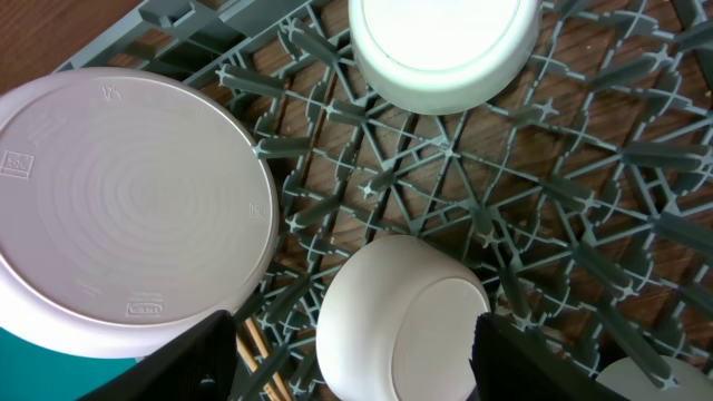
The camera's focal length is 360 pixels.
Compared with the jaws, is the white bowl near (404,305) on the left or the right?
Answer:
right
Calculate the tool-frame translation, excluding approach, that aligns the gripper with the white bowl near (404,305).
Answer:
right 2.7 cm, then down 6.1 cm
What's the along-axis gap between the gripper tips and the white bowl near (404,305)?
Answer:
about 8.1 cm
